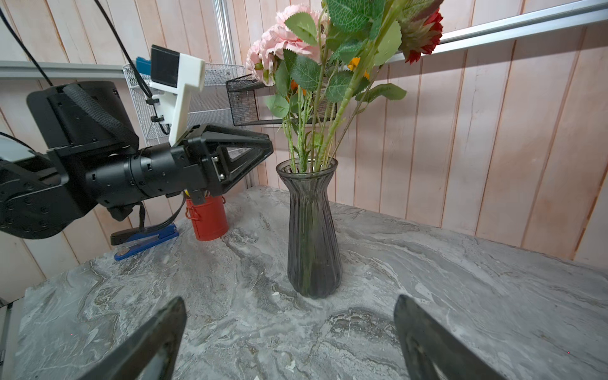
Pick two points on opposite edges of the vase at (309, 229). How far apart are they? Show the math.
Real size ≈ 20.6 cm
Edges: (307, 172), (312, 297)
Size in the image = sqrt((312 - 307)^2 + (297 - 172)^2) = 125 px
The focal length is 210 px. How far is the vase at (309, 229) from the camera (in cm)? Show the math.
Depth = focal length * real size / size in the image = 210 * 20.6 / 125 = 34.6 cm
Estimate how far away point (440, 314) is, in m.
0.321
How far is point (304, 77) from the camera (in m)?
0.277
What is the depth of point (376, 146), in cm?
57.5
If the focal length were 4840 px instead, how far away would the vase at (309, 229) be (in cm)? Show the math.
Depth = focal length * real size / size in the image = 4840 * 20.6 / 125 = 797.6 cm
